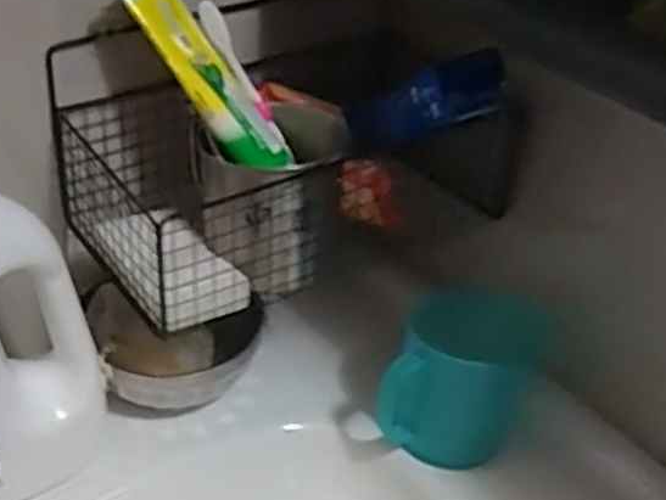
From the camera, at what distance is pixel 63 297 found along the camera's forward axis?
516 millimetres

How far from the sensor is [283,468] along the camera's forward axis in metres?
0.62

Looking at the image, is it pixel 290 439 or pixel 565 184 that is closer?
pixel 290 439

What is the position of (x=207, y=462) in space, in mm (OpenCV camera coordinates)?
(-88, 150, 617)

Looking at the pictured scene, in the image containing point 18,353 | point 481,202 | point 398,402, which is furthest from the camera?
point 481,202

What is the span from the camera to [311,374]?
66.2 centimetres

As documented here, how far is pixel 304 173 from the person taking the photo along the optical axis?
53.8cm

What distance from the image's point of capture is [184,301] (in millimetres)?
518

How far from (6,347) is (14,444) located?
0.06m

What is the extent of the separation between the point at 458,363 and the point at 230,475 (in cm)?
17.7

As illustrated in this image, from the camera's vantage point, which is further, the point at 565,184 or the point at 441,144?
the point at 565,184

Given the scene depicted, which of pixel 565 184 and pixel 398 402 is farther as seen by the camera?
pixel 565 184

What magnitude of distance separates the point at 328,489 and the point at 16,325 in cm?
24.6

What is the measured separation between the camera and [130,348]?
615 mm

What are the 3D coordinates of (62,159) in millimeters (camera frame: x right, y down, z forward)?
(-183, -62, 603)

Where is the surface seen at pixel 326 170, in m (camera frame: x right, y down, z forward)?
(-0.005, -0.046, 0.545)

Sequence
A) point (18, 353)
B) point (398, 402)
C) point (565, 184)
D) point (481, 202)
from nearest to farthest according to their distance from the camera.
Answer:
1. point (18, 353)
2. point (398, 402)
3. point (481, 202)
4. point (565, 184)

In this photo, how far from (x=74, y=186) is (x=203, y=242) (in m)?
0.15

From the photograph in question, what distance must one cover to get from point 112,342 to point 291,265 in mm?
152

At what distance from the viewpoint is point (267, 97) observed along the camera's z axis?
610 millimetres

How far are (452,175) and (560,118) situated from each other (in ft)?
0.48

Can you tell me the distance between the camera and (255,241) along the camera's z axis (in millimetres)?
533

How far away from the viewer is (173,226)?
1.613ft
